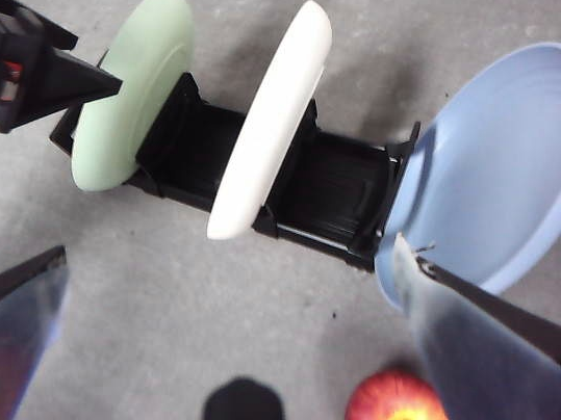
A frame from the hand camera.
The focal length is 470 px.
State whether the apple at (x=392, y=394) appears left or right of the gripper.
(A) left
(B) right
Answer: B
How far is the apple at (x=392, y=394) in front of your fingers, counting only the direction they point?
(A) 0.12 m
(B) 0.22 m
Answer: A
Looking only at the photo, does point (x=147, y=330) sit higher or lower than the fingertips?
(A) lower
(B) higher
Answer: A
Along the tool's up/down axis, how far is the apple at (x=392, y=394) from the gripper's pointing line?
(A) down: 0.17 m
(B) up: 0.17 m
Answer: A
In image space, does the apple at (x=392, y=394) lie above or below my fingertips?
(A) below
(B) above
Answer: A
